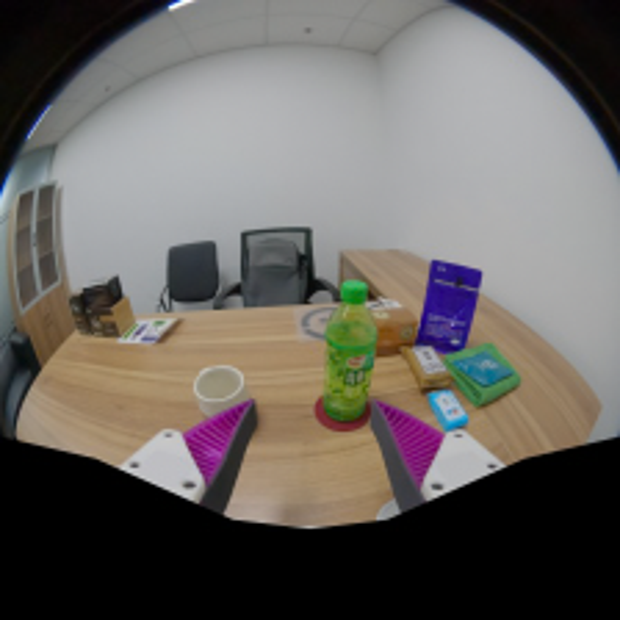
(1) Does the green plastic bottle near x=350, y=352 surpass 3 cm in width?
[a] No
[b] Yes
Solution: b
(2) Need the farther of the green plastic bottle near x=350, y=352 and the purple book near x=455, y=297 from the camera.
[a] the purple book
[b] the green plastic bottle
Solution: a
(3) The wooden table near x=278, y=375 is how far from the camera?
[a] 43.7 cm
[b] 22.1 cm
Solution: a
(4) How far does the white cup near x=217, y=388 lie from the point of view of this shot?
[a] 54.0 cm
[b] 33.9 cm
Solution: b
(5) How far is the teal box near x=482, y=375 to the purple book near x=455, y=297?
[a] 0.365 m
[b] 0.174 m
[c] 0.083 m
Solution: b
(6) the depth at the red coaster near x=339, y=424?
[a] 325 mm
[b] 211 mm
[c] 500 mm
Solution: a
